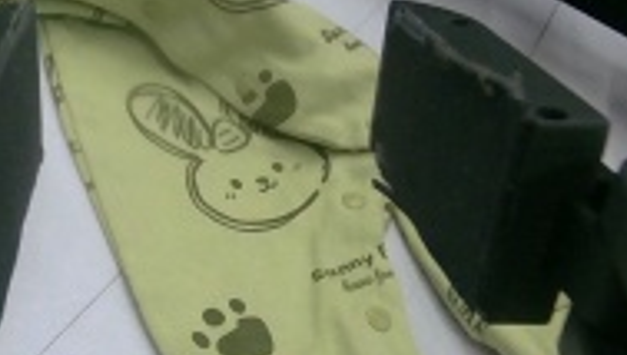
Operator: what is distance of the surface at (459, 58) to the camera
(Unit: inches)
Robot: 3.8
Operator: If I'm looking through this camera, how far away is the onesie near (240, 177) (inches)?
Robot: 12.0
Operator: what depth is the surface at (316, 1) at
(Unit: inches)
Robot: 17.0
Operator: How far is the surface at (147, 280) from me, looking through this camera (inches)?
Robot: 9.9
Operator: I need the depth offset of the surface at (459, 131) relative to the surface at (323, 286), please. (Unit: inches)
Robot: -7.2
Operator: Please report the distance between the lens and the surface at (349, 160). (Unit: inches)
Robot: 12.8
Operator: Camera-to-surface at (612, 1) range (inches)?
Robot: 24.7
